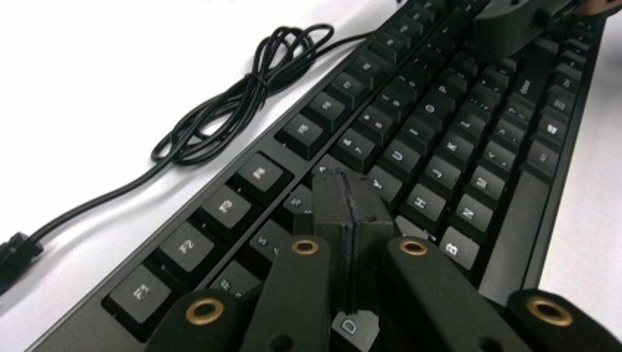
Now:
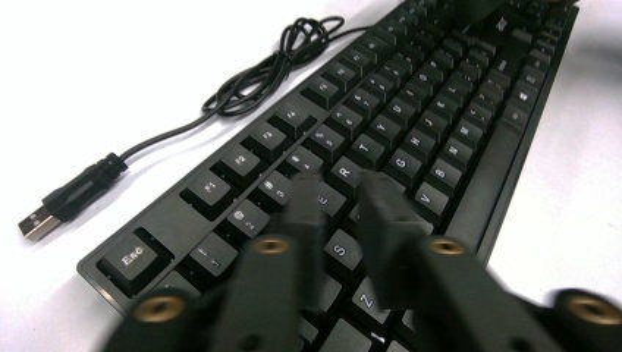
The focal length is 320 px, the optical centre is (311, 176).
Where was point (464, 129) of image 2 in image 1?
[481, 181]
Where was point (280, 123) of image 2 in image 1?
[245, 187]
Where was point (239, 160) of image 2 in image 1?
[186, 247]
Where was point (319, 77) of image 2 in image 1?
[298, 114]
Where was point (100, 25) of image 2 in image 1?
[31, 40]
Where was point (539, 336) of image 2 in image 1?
on the gripper
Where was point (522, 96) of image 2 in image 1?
[551, 128]
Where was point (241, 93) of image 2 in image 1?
[203, 132]
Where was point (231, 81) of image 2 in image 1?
[190, 115]
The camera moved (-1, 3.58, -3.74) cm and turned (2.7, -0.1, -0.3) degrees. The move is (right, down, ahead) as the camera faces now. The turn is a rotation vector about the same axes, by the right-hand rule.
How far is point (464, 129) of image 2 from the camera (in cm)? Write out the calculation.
In image 1: (481, 181)
Lens distortion: small
With the camera's turn undone = (481, 181) rotated by (-2.7, 0.1, 0.3) degrees = (482, 197)
Disparity in y = 197 − 129 = 68 px
Pixels from centre = 197 − 176 = 21 px
Depth = (focal length × move down − pixels from centre × move ahead) ÷ disparity = (320 × 3.58 − 21 × (-3.74)) ÷ 68 = (1145.6 − (-78.54)) ÷ 68 = 1224.14 ÷ 68 = 18.0 cm
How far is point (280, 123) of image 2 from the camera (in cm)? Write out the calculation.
In image 1: (245, 187)
Lens distortion: small
With the camera's turn undone = (245, 187) rotated by (-2.7, 0.1, 0.3) degrees = (245, 202)
Disparity in y = 202 − 123 = 79 px
Pixels from centre = 202 − 176 = 26 px
Depth = (focal length × move down − pixels from centre × move ahead) ÷ disparity = (320 × 3.58 − 26 × (-3.74)) ÷ 79 = (1145.6 − (-97.24)) ÷ 79 = 1242.84 ÷ 79 = 15.7 cm
